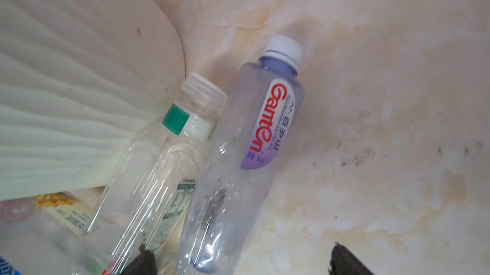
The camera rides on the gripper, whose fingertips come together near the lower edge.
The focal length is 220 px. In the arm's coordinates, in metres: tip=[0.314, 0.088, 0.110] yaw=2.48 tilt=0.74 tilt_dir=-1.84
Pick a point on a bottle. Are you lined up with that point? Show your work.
Bottle: pixel (263, 105)
Going straight down, the gripper lands at: (283, 225)
Gap right in the picture ≈ -0.002 m
Gap up in the picture ≈ 0.082 m
Picture right, in the arm's axes = (cos(yaw), sin(yaw)) = (cos(2.48), sin(2.48)) = (-0.789, 0.614)
Picture up, in the arm's axes = (-sin(yaw), cos(yaw)) = (-0.614, -0.789)
Move = gap right * picture right + gap up * picture up = -0.002 * (-0.789, 0.614) + 0.082 * (-0.614, -0.789) = (-0.049, -0.066) m
Target = tip + move = (0.314, 0.088) + (-0.049, -0.066) = (0.265, 0.022) m
Distance to move = sqrt((-0.049)^2 + (-0.066)^2) = 0.082 m
Lined up (within 0.02 m)? 0.082 >= 0.02, so no
